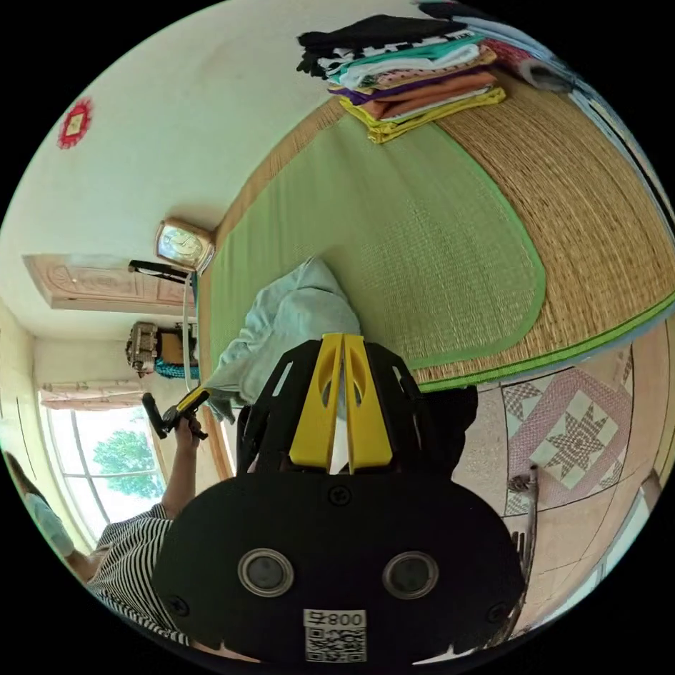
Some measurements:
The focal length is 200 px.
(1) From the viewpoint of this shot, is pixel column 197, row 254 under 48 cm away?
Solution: no
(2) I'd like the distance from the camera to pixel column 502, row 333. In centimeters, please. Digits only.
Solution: 19.3
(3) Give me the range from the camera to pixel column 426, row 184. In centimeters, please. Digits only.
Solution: 25.9
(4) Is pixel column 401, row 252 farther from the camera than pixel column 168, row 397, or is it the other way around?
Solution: pixel column 168, row 397
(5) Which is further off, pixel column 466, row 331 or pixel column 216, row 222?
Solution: pixel column 216, row 222
